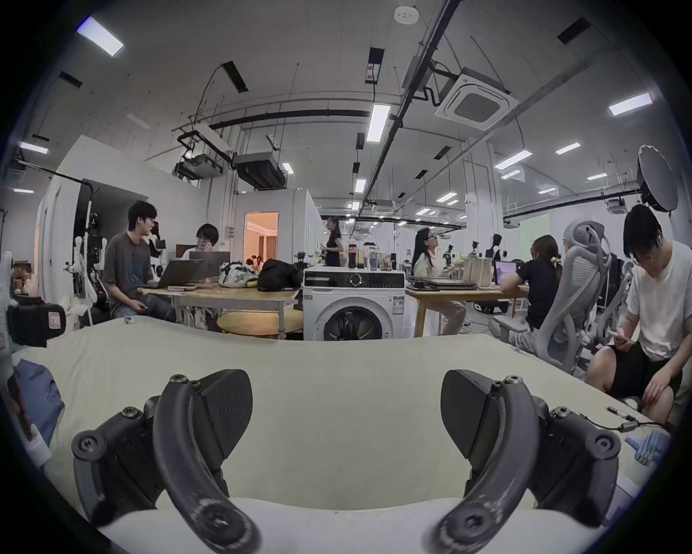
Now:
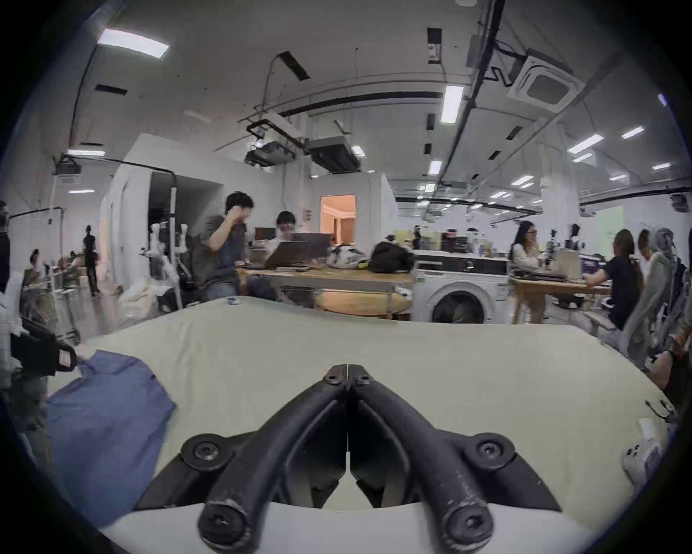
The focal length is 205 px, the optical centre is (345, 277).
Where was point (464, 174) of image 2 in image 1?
[390, 192]
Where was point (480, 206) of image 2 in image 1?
[405, 222]
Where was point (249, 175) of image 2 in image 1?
[176, 188]
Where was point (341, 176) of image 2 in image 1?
[266, 192]
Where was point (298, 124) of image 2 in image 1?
[229, 138]
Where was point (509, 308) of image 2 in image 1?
[410, 321]
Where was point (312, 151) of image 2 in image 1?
[238, 166]
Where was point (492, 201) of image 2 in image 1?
[418, 218]
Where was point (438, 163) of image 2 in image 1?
[363, 182]
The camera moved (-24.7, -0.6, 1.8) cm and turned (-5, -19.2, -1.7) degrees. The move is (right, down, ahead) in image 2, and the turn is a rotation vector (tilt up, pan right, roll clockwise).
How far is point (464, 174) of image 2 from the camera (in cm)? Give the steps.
Same point in image 1: (390, 192)
Lens distortion: too large to triangulate
Estimated depth ≈ 661.2 cm
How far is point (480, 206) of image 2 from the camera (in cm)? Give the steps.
Same point in image 1: (405, 222)
Lens distortion: too large to triangulate
Estimated depth ≈ 684.1 cm
